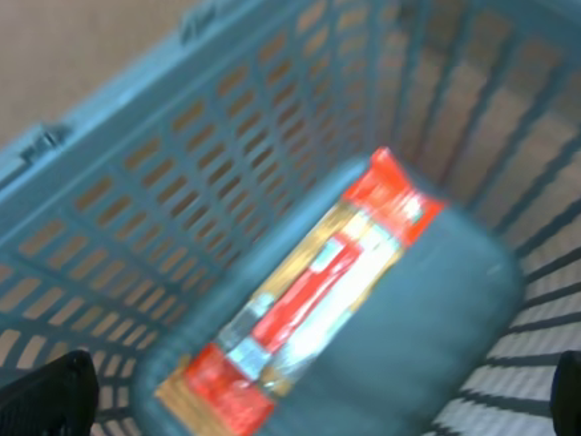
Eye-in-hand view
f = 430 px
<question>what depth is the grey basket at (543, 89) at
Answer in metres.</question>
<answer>Approximately 0.279 meters</answer>
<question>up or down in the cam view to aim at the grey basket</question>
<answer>Up</answer>
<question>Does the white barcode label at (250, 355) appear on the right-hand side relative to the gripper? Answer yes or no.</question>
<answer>No</answer>
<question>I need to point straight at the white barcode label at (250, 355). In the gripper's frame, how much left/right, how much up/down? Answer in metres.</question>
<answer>Left by 0.057 meters and down by 0.194 meters</answer>
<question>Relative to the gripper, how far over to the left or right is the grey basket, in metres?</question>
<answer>Right by 0.147 meters</answer>
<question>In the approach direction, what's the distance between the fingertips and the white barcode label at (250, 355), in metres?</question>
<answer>Approximately 0.212 meters</answer>
